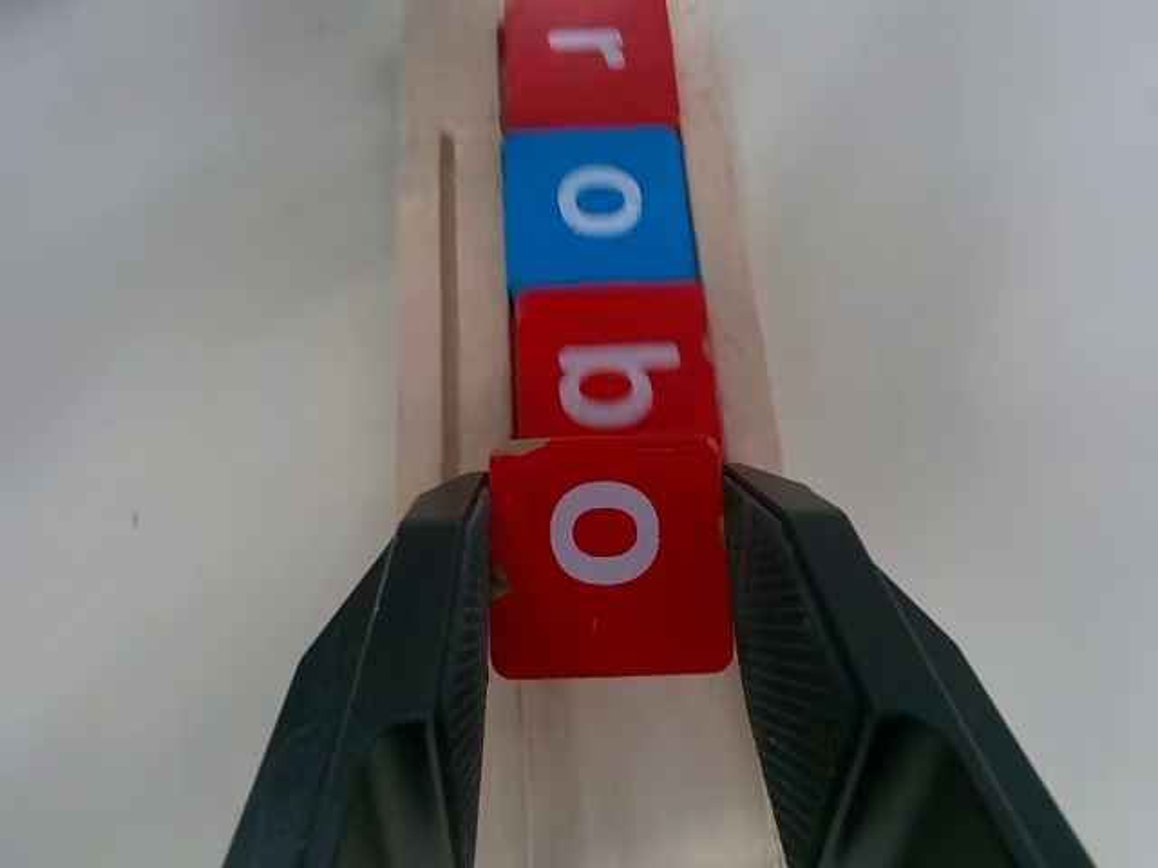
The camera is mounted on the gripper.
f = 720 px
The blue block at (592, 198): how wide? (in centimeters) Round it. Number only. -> 3
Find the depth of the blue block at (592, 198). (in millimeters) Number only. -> 116
